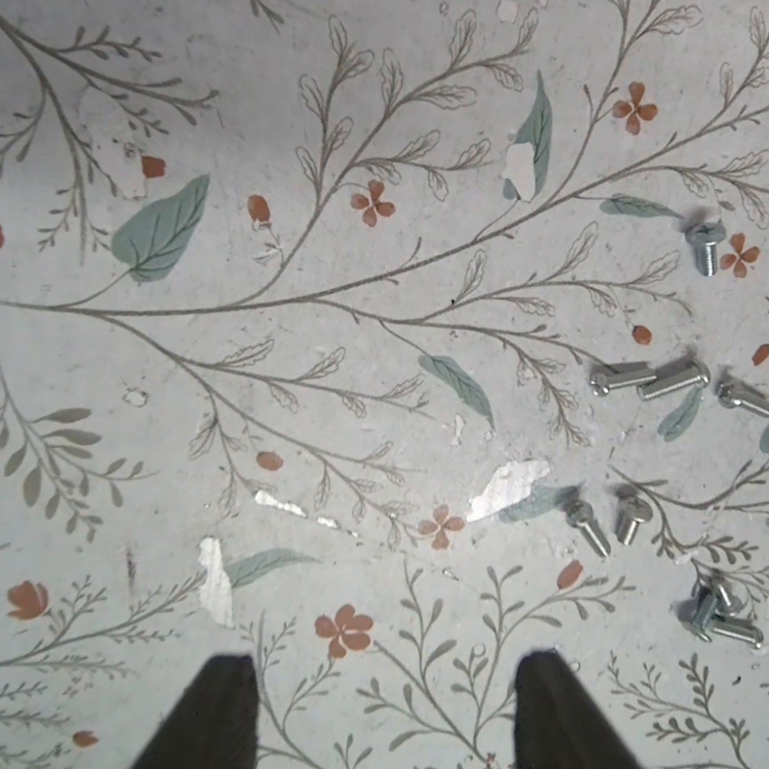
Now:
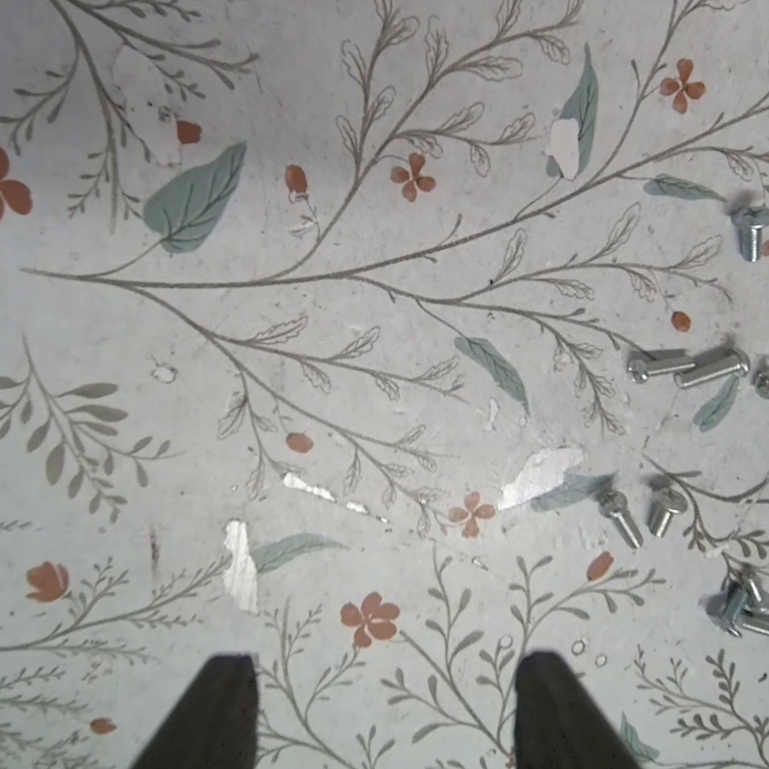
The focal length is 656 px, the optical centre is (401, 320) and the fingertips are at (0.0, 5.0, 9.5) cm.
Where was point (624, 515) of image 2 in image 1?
[591, 524]
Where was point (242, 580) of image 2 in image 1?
[217, 595]
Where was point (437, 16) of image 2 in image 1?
[392, 49]
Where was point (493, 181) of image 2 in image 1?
[451, 205]
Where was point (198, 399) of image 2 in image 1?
[169, 421]
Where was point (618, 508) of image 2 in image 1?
[585, 518]
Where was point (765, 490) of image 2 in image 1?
[732, 497]
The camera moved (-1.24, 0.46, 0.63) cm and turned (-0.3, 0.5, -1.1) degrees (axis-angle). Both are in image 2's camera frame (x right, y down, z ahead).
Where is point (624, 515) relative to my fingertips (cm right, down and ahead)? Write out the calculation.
In image 1: (591, 524)
Lens distortion: small
Without the rotation = (591, 524) rotated by (0.3, -0.5, 1.1) degrees = (581, 523)
Shift in x = 581 - 624 = -43 px
Pixels from centre = 581 - 401 = 180 px
Depth = (focal length × move right - pixels from centre × move ahead) / shift = (656 × (-1.24) - 180 × 0.63) / (-43) = (-813.44 - 113.4) / (-43) = -926.84 / (-43) = 21.6 cm
Right of the camera ≈ 7.4 cm
Down from the camera ≈ 6.0 cm
From the fingertips = (right, down, depth) - fingertips = (7.4, 6.0, 21.6) - (0.0, 5.0, 9.5) = (7.4, 1.0, 12.1) cm
Between the fingers? no
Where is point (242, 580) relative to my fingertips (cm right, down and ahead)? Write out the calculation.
In image 1: (217, 595)
Lens distortion: small
Without the rotation = (217, 595) rotated by (0.3, -0.5, 1.1) degrees = (206, 588)
Shift in x = 206 - 242 = -36 px
Pixels from centre = 206 - 401 = -195 px
Depth = (focal length × move right - pixels from centre × move ahead) / shift = (656 × (-1.24) - (-195) × 0.63) / (-36) = (-813.44 - (-122.85)) / (-36) = -690.59 / (-36) = 19.2 cm
Right of the camera ≈ -4.6 cm
Down from the camera ≈ 7.1 cm
From the fingertips = (right, down, depth) - fingertips = (-4.6, 7.1, 19.2) - (0.0, 5.0, 9.5) = (-4.6, 2.1, 9.7) cm
Between the fingers? no
